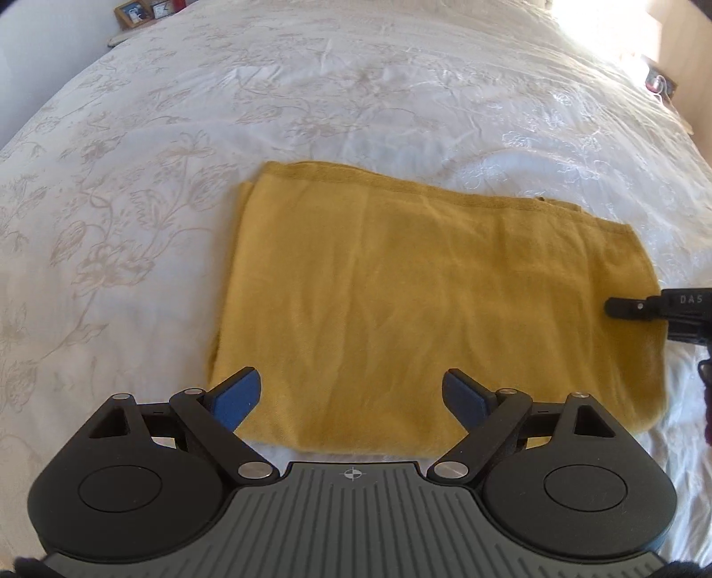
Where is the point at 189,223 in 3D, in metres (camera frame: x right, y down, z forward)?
(-0.149, -0.067, 0.271)

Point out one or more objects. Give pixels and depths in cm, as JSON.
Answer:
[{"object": "white embroidered bedspread", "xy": [222, 111], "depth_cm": 35.6}, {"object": "mustard-yellow knit garment", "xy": [422, 302], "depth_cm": 24.1}]

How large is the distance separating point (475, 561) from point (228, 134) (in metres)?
0.40

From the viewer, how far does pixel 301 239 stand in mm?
263

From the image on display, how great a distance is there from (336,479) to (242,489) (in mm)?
19

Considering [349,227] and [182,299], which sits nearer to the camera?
[182,299]

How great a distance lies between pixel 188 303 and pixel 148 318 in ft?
0.12

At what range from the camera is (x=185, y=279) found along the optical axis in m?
0.25

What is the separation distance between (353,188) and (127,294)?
223mm

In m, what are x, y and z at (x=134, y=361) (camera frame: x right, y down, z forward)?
(-0.168, 0.049, 0.212)

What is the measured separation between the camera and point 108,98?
1.345ft

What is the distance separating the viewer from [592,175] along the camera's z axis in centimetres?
33.4

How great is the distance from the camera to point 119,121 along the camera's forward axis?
0.36m

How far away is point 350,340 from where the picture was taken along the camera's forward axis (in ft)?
0.74

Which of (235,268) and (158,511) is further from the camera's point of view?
(235,268)

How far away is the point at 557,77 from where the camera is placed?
52.6 centimetres

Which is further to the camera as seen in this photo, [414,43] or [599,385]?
[414,43]

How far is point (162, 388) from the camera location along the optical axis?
20.4 cm
